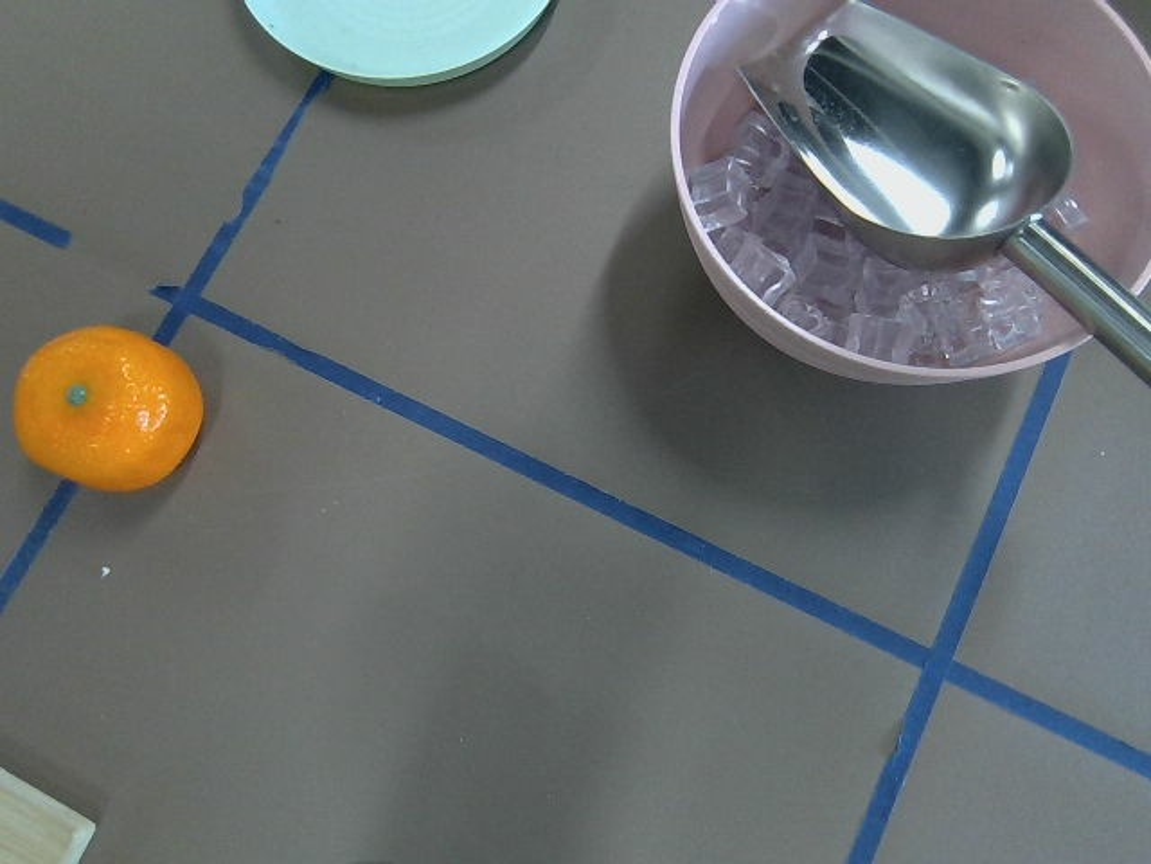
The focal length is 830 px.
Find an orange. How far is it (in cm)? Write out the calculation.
Location: (107, 407)
Edge pixels: (71, 482), (144, 335)
Span in the image = √((144 − 71)² + (482 − 335)²) = 164 px
Actual span ≈ 7.1 cm
Distance from the camera = focal length × actual span / span in the image = 830 × 7.1 / 164 = 35.9 cm
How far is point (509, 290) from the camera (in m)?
0.416
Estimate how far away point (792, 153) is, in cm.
36.9
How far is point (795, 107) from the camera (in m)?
0.347
